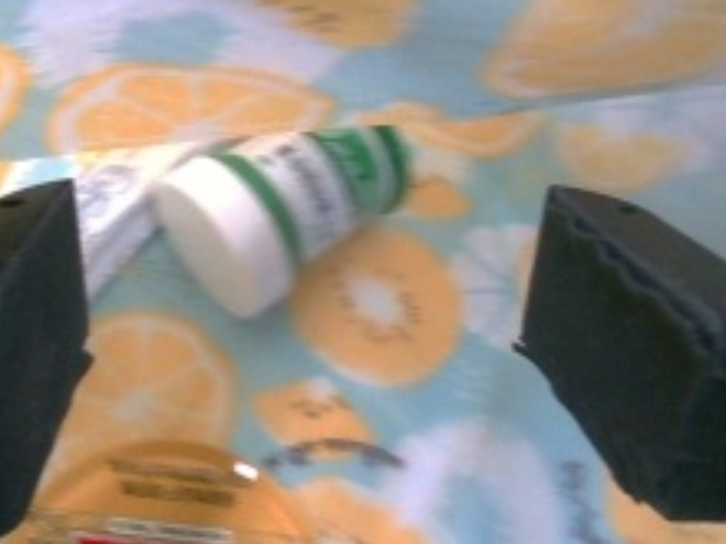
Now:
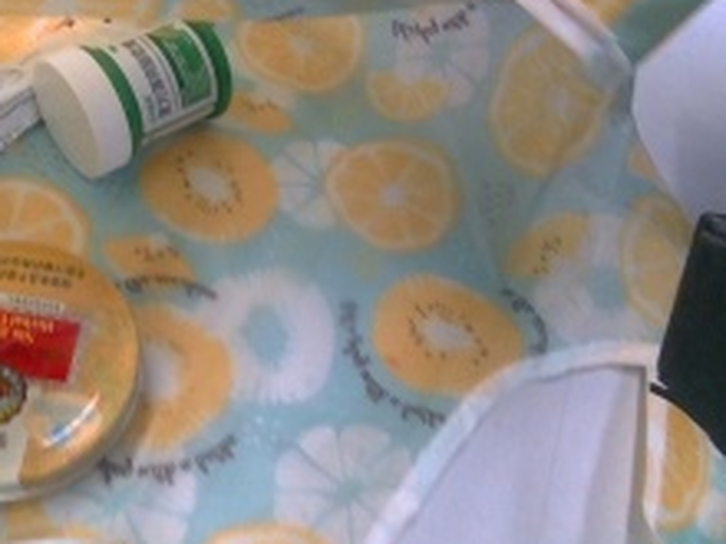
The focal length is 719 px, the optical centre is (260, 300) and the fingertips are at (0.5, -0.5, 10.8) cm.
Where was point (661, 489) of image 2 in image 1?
out of view
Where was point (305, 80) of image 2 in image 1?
[476, 140]
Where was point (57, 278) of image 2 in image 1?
[215, 492]
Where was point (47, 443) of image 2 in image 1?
out of view
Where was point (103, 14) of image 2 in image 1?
[250, 133]
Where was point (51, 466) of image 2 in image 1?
out of view
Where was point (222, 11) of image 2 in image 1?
[417, 118]
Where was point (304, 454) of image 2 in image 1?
out of view
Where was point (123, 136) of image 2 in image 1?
[279, 266]
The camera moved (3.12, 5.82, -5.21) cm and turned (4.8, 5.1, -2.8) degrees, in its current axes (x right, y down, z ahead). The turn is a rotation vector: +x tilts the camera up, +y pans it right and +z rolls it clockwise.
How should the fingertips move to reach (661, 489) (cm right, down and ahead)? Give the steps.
In image 1: out of view, so can't triangulate
Depth by eye ~ 21.7 cm
Right of the camera = (x - centre x) * depth / focal length = (661 - 260) * 21.7 / 719 = 12.1 cm
Down from the camera = (y - centre y) * depth / focal length = (489 - 300) * 21.7 / 719 = 5.7 cm
Offset = (right, down, depth) - fingertips = (12.1, 5.7, 21.7) - (0.5, -0.5, 10.8) = (11.6, 6.2, 10.9) cm
Is that point where the fingertips would close? no
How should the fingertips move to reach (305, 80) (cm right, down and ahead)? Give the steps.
In image 1: (476, 140)
Lens distortion: small
Without the rotation = (476, 140) rotated by (-4.8, -5.1, 2.8) degrees = (411, 214)
Disparity in y = 214 - 80 = 134 px
Pixels from centre = 214 - 300 = -86 px
Depth = (focal length * move down - pixels from centre * move ahead) / disparity = (719 * 5.82 - (-86) * (-5.21)) / 134 = (4184.58 - 448.06) / 134 = 3736.52 / 134 = 27.9 cm
Right of the camera = (x - centre x) * depth / focal length = (305 - 260) * 27.9 / 719 = 1.7 cm
Down from the camera = (y - centre y) * depth / focal length = (80 - 300) * 27.9 / 719 = -8.5 cm
Offset = (right, down, depth) - fingertips = (1.7, -8.5, 27.9) - (0.5, -0.5, 10.8) = (1.2, -8.0, 17.1) cm
Is that point where the fingertips would close? no
